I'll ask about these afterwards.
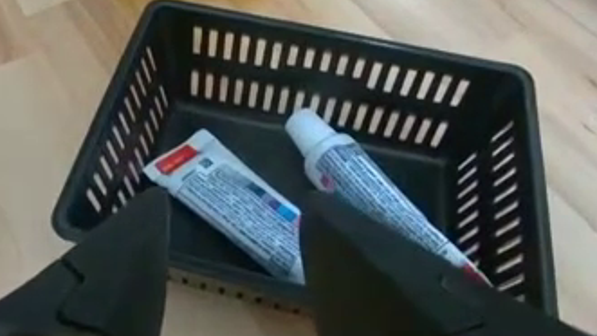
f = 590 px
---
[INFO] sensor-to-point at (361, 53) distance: 0.24 m.
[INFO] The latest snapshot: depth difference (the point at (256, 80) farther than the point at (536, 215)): 0.05 m.
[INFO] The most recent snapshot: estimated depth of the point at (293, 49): 0.25 m.
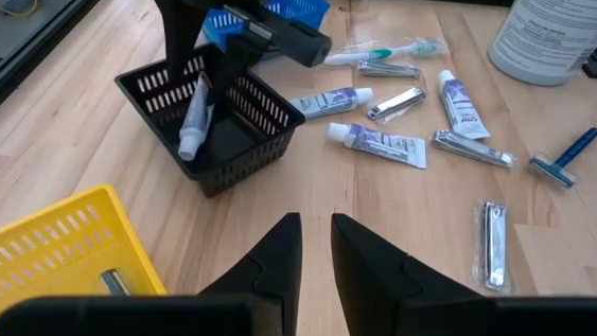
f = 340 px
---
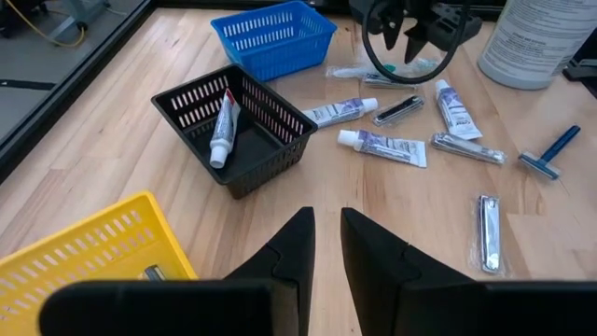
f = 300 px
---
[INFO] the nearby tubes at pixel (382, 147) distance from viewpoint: 0.34 m.
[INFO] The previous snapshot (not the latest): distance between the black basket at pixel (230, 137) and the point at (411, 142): 0.18 m.
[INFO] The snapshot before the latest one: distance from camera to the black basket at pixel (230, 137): 0.35 m.
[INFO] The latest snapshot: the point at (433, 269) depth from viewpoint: 0.06 m.
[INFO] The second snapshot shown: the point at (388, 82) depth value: 0.43 m.
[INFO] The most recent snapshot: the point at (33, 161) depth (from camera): 0.34 m.
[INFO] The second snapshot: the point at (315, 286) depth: 0.26 m.
